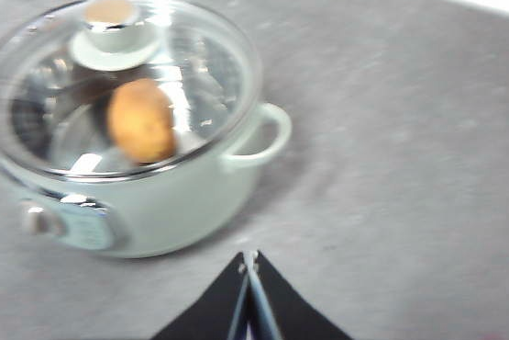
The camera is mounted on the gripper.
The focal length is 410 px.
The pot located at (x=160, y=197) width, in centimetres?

Approx. 23.0 centimetres.

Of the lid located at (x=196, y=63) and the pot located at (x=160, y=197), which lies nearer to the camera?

The pot.

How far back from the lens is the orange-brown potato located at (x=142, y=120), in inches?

Approx. 15.1 inches.

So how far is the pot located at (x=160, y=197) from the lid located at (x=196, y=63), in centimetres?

Approx. 18.3 centimetres.

